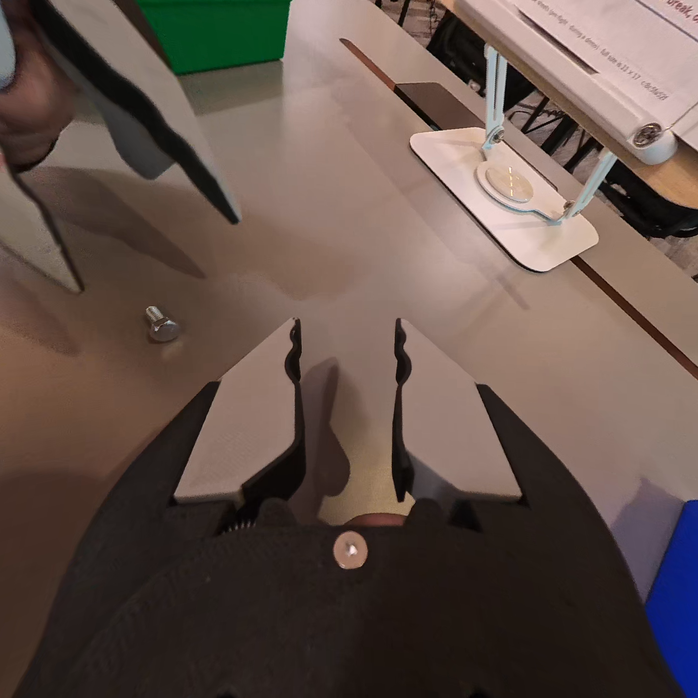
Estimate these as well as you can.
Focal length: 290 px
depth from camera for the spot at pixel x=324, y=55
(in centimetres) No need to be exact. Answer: Estimated at 40 centimetres.
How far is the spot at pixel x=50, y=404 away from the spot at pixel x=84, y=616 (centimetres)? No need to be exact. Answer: Estimated: 15 centimetres.
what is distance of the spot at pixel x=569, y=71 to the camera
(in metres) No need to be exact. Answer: Its depth is about 0.19 metres.
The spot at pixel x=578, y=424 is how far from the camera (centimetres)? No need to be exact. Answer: It's about 23 centimetres away.
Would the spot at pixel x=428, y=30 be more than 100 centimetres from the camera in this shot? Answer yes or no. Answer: Yes
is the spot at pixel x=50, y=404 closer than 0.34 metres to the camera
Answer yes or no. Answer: Yes
